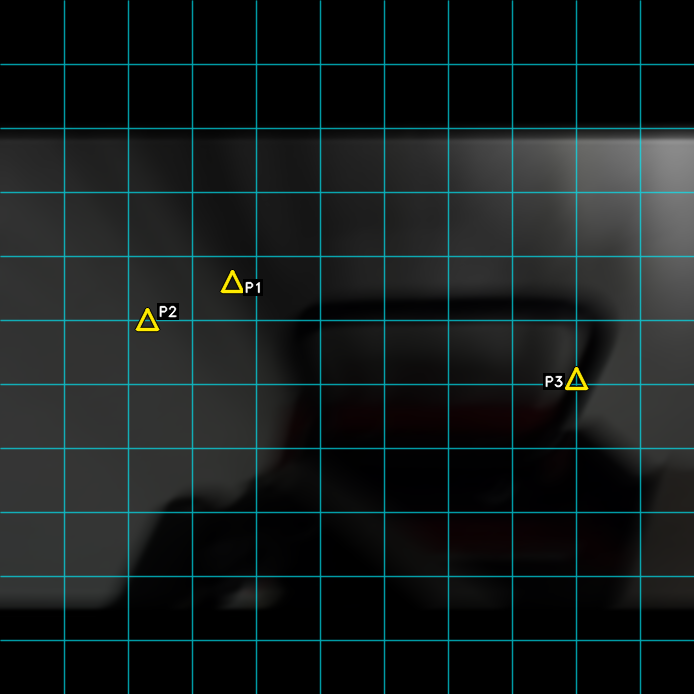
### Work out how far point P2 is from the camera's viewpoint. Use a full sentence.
The estimated depth of point P2 from the camera is 18.2cm.

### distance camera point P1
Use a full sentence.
The range from the camera to point P1 is 17.3cm.

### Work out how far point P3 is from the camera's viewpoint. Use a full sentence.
Point P3 sits 13.4cm from the camera.

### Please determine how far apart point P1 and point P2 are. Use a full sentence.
The Euclidean distance from point P1 to point P2 measures 4.0cm.

